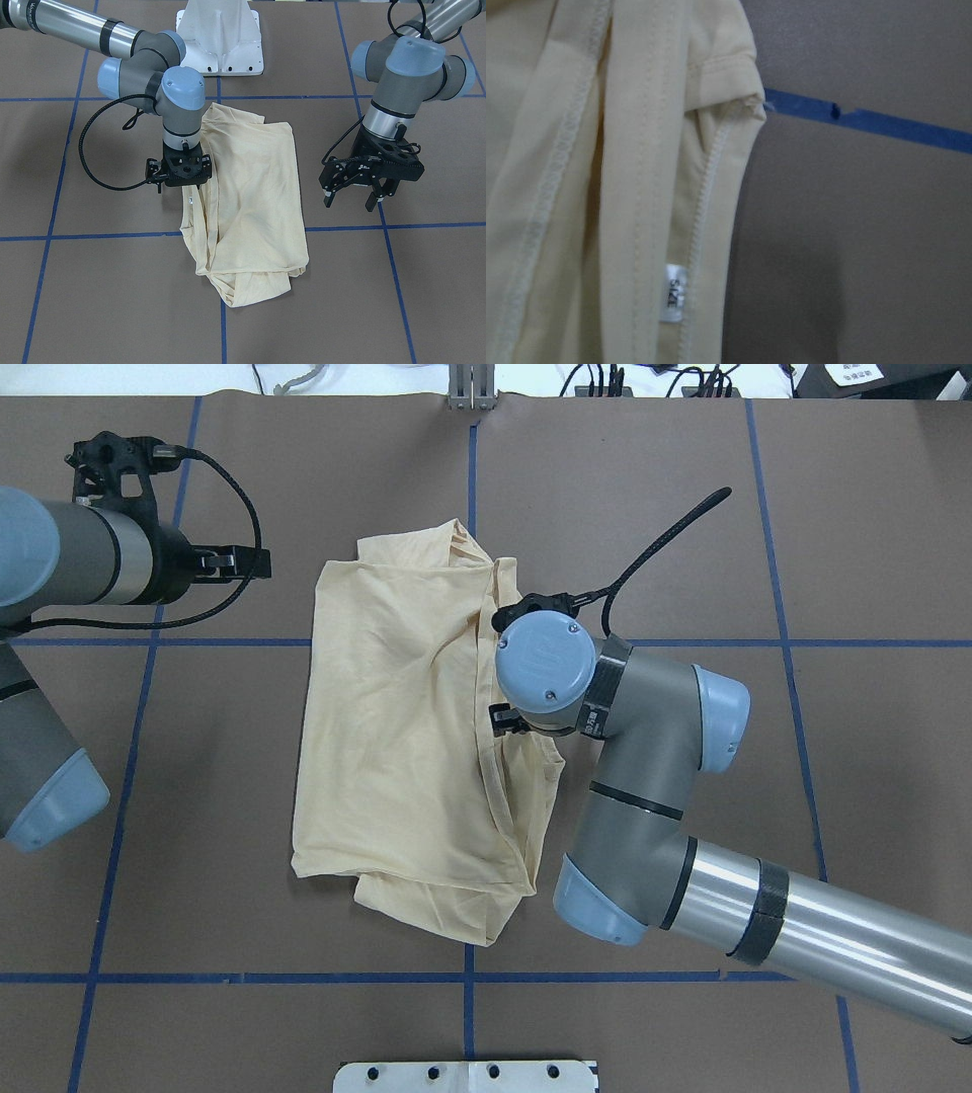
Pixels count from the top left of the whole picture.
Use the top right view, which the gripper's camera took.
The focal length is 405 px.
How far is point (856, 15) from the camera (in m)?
0.191
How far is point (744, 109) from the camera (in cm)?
16.1
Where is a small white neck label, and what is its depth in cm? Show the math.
Location: (674, 292)
Edge pixels: (671, 322), (677, 265)
Size in the image = √((677 - 671)² + (322 - 265)²) = 57 px
True size ≈ 2.0 cm
Depth = focal length · true size / size in the image = 405 · 2.0 / 57 = 14.2 cm
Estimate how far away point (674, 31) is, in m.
0.146
